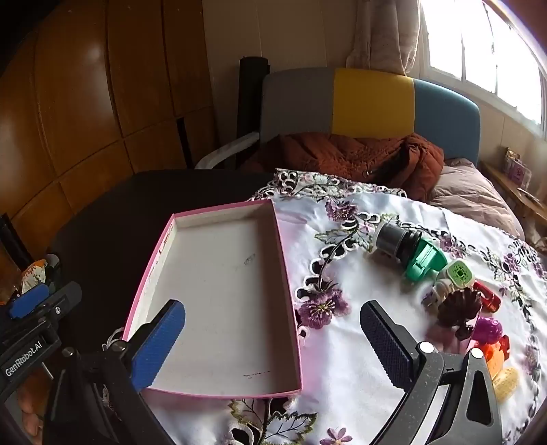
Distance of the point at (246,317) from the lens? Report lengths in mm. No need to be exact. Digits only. 225
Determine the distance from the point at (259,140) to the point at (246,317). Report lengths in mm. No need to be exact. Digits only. 1008
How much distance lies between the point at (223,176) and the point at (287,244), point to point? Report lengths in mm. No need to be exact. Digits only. 334
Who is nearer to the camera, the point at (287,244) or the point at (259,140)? point at (287,244)
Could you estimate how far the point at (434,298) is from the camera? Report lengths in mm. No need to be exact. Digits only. 206
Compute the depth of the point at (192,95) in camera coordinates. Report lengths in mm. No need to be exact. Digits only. 1056
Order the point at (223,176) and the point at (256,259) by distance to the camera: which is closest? point at (256,259)
